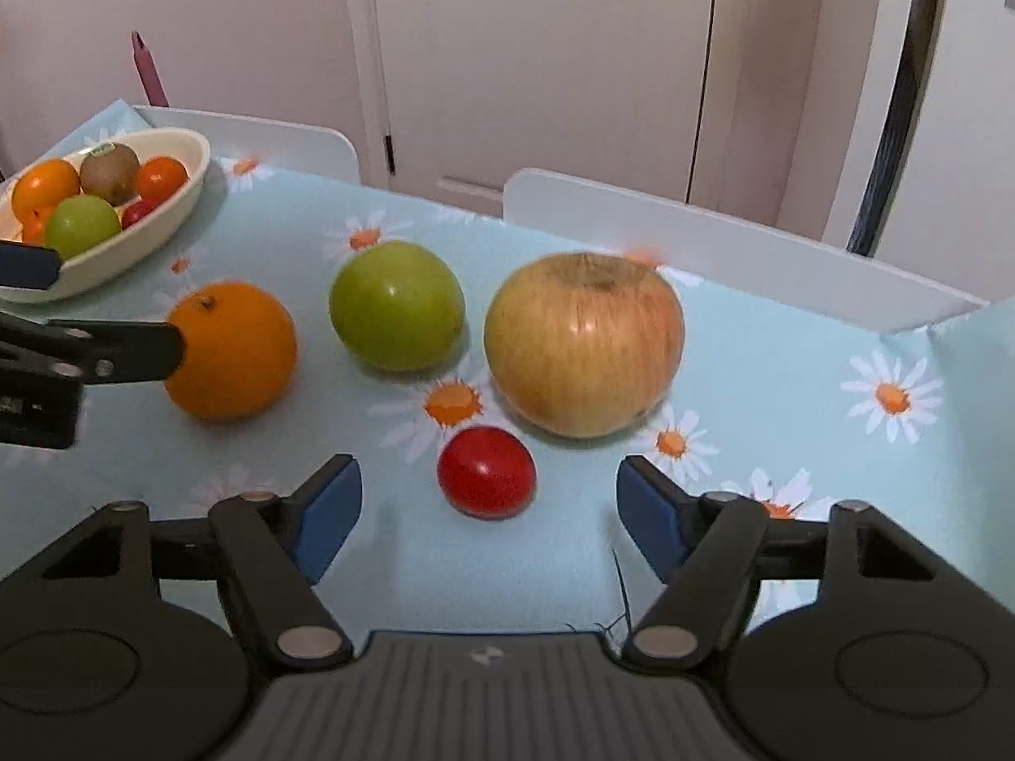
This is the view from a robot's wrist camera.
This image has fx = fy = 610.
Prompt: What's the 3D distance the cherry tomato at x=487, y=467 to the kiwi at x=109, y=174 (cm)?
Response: 35.9 cm

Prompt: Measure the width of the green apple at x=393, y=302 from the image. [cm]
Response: 5.5 cm

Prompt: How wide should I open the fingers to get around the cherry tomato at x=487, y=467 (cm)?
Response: 3.4 cm

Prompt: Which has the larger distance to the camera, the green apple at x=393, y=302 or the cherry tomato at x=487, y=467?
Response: the green apple

